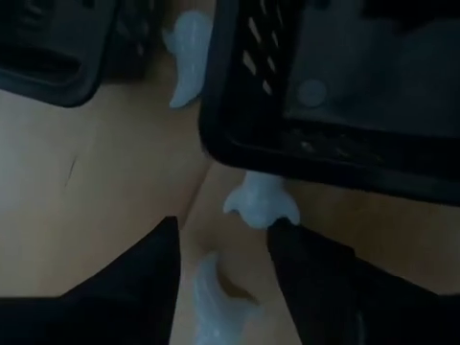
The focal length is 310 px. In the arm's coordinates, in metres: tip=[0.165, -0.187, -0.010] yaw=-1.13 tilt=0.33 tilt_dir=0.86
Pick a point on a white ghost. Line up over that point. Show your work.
White ghost: pixel (223, 311)
Spot straight below the gripper: (232, 228)
Gap right in the image ≈ -0.002 m
Gap up in the image ≈ -0.031 m
Image right, in the arm's axes = (cos(yaw), sin(yaw)) = (cos(-1.13), sin(-1.13)) = (0.427, -0.904)
Image up, in the arm's axes = (-sin(yaw), cos(yaw)) = (0.904, 0.427)
Move = gap right × image right + gap up × image up = -0.002 × (0.427, -0.904) + (-0.031) × (0.904, 0.427) = (-0.029, -0.011) m
Goal = tip + move = (0.165, -0.187) + (-0.029, -0.011) = (0.136, -0.198) m
Length of the move = √((-0.029)² + (-0.011)²) = 0.031 m
Lined up before moving (within 0.02 m)? 0.031 ≥ 0.02, so no
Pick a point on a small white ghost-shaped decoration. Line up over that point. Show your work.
Small white ghost-shaped decoration: pixel (260, 199)
Spot straight below the gripper: (232, 228)
Gap right in the image ≈ 0.010 m
Gap up in the image ≈ 0.011 m
Image right, in the arm's axes = (cos(yaw), sin(yaw)) = (cos(-1.13), sin(-1.13)) = (0.427, -0.904)
Image up, in the arm's axes = (-sin(yaw), cos(yaw)) = (0.904, 0.427)
Move = gap right × image right + gap up × image up = 0.010 × (0.427, -0.904) + 0.011 × (0.904, 0.427) = (0.014, -0.004) m
Goal = tip + move = (0.165, -0.187) + (0.014, -0.004) = (0.179, -0.191) m
Length of the move = √(0.014² + (-0.004)²) = 0.015 m
Lined up before moving (within 0.02 m)? 0.015 < 0.02, so yes
